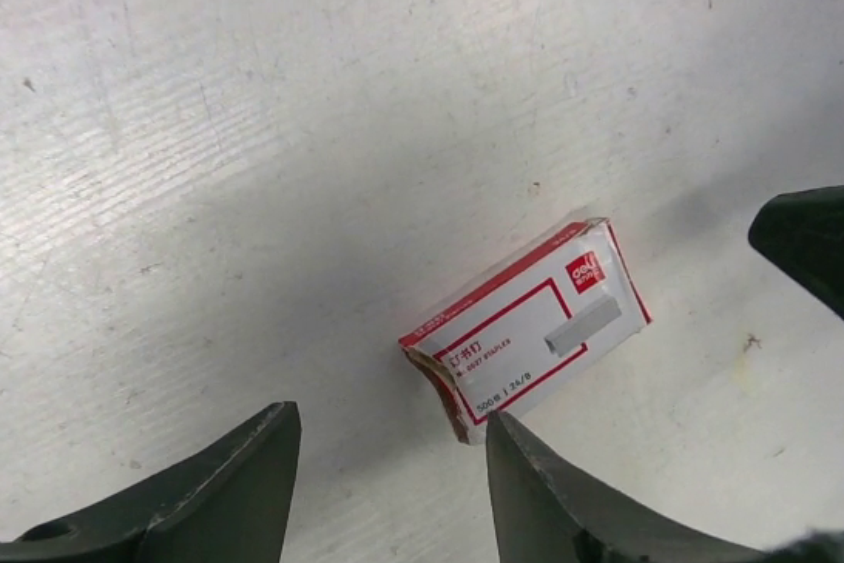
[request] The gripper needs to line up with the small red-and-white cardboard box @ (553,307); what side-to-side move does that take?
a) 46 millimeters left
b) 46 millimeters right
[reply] b) 46 millimeters right
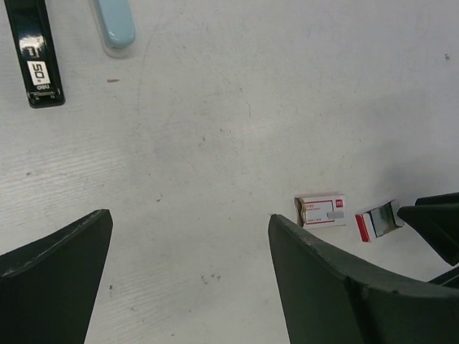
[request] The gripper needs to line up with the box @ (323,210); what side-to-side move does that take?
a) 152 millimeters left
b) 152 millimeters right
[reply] b) 152 millimeters right
